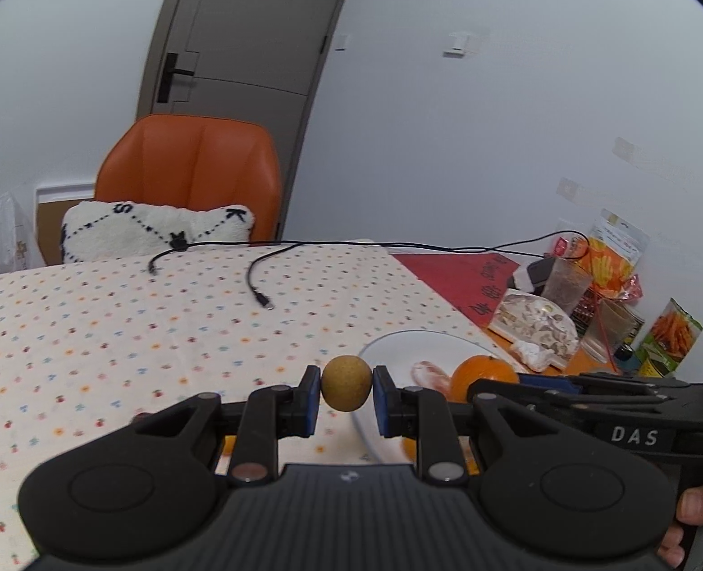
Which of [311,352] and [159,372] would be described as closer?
[159,372]

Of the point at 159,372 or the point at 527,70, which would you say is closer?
the point at 159,372

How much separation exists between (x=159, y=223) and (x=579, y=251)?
0.998 meters

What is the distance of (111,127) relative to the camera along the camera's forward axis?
107.5cm

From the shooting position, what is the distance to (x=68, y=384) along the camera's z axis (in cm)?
19.2

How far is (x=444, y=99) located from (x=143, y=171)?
0.956 meters

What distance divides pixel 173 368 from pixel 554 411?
10.91 inches

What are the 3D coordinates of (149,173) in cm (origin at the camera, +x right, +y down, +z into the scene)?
(-49.9, -28.1, 69.2)

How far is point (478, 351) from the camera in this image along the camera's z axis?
1.105 feet

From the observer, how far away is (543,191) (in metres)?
0.787

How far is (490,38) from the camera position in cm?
80.3

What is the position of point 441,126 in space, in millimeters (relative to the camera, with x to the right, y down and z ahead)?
(305, -540, 1022)

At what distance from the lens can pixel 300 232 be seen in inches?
69.84

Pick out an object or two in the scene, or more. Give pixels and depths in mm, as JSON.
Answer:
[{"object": "small round tan-brown fruit", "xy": [346, 384], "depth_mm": 146}, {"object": "orange chair", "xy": [194, 173], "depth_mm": 755}, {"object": "white plate", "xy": [396, 342], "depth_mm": 318}, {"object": "plastic cup", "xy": [564, 286], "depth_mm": 484}, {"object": "red paper sheet", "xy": [458, 276], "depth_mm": 631}]

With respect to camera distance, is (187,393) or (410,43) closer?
(187,393)

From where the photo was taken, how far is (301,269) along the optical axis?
47.3 centimetres

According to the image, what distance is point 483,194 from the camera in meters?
0.938

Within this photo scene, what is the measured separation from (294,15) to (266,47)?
0.774 ft
